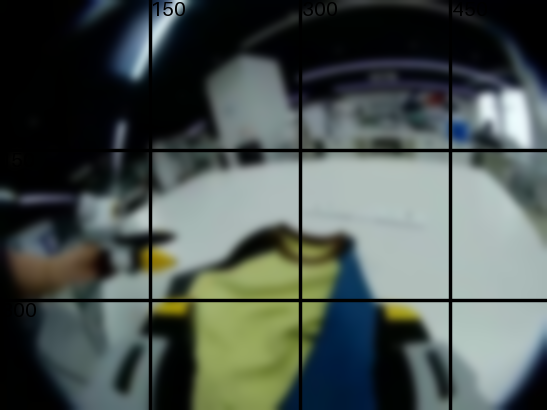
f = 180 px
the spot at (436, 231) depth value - 27 centimeters
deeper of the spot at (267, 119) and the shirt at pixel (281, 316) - the spot at (267, 119)
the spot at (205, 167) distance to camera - 587 centimeters
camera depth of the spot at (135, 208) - 383 centimeters
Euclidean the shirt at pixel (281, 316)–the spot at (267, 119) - 288 centimeters
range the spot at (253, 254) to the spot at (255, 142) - 246 centimeters
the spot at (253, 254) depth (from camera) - 34 centimeters
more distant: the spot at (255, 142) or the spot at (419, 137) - the spot at (255, 142)
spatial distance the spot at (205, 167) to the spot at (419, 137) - 625 centimeters
